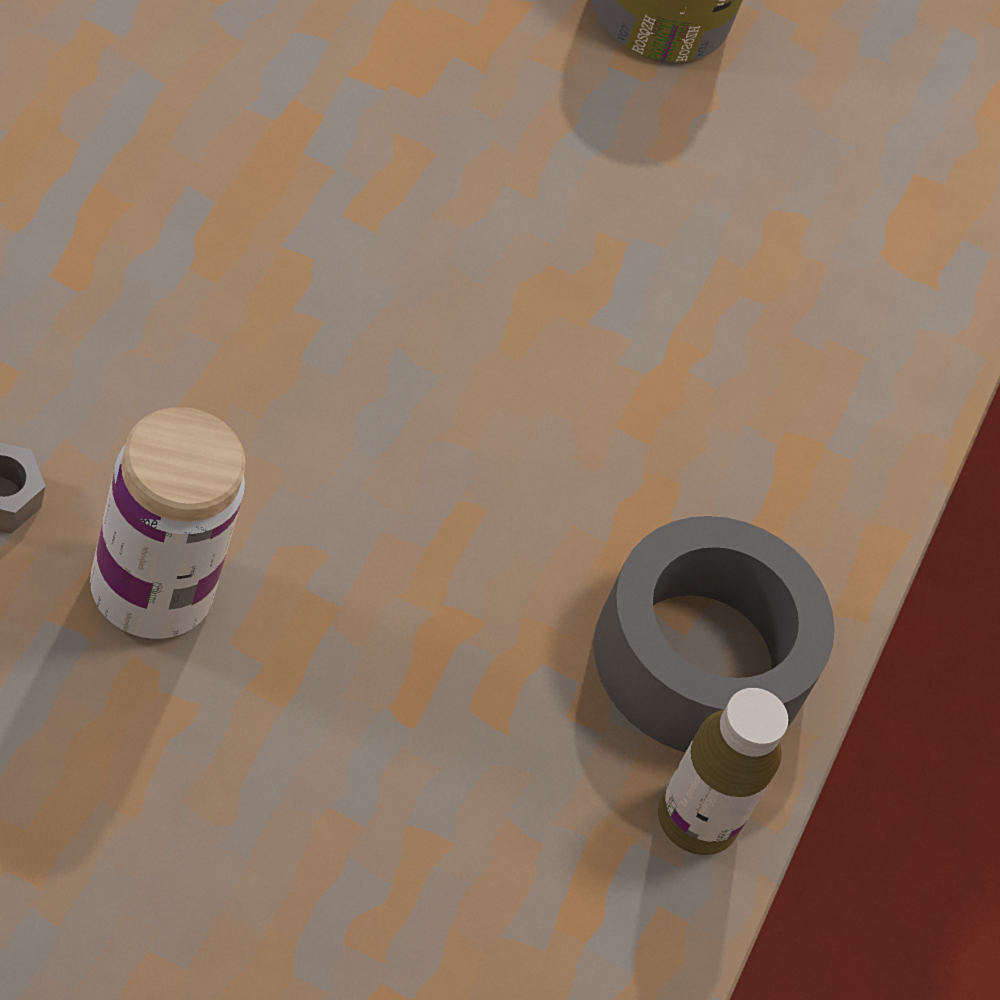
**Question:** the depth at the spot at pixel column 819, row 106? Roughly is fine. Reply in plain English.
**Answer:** In camera coordinates, the spot at pixel column 819, row 106 has a depth of 2.0 m.

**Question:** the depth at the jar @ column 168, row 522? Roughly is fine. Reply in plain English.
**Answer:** In camera coordinates, the jar @ column 168, row 522 has a depth of 1.6 m.

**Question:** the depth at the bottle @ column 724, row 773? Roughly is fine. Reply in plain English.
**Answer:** In camera coordinates, the bottle @ column 724, row 773 has a depth of 1.6 m.

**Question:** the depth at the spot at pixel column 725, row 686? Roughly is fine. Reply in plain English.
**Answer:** In camera coordinates, the spot at pixel column 725, row 686 has a depth of 1.7 m.

